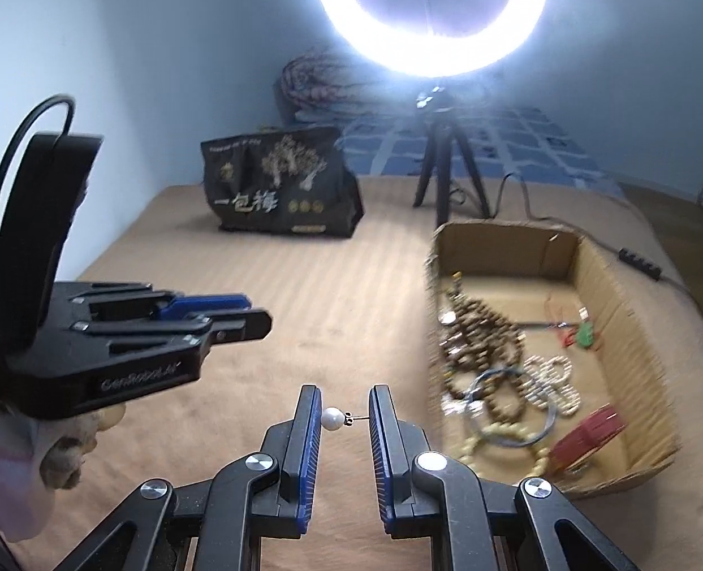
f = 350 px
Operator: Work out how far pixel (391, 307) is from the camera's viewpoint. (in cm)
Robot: Measured from the camera, pixel (391, 307) is 34.7 cm away.
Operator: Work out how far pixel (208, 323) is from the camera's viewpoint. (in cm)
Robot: Measured from the camera, pixel (208, 323) is 15.7 cm away.
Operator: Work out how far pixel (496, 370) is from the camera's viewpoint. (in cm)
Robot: Measured from the camera, pixel (496, 370) is 25.2 cm away.
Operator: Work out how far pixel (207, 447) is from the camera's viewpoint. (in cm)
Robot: Measured from the camera, pixel (207, 447) is 24.2 cm away.
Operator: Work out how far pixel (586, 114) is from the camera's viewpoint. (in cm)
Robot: Measured from the camera, pixel (586, 114) is 121.9 cm away.
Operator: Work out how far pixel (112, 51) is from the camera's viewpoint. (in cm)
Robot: Measured from the camera, pixel (112, 51) is 45.9 cm away.
